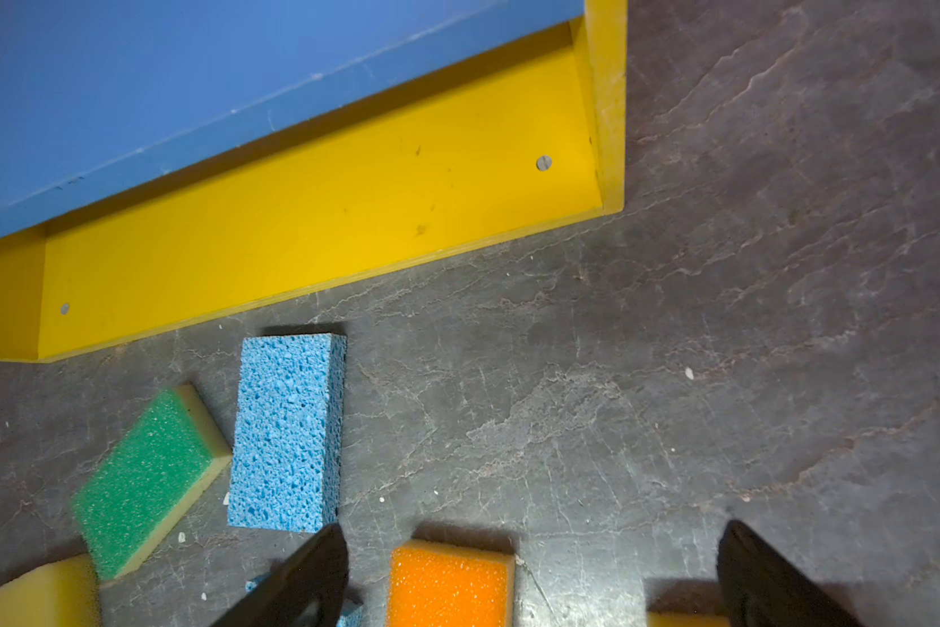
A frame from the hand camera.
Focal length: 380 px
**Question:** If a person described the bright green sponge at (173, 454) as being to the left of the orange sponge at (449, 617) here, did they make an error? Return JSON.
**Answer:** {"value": "no"}

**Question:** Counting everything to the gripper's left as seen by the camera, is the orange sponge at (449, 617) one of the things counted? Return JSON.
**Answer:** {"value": "yes"}

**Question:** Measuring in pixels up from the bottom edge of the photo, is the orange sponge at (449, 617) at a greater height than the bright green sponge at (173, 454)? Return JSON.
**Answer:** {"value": "no"}

